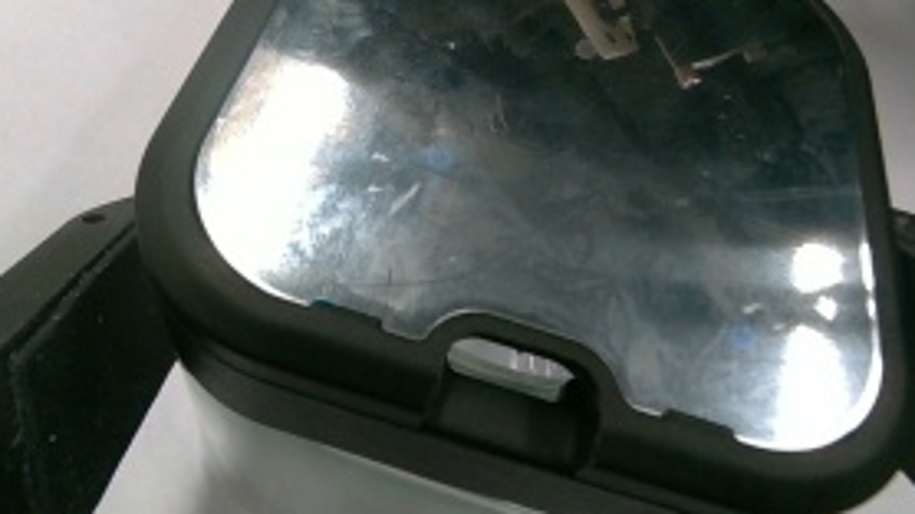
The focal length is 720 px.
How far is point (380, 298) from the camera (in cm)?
6.1
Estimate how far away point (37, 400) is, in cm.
6.7
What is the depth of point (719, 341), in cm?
6.4
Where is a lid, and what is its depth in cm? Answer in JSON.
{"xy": [544, 130], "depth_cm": 7.5}
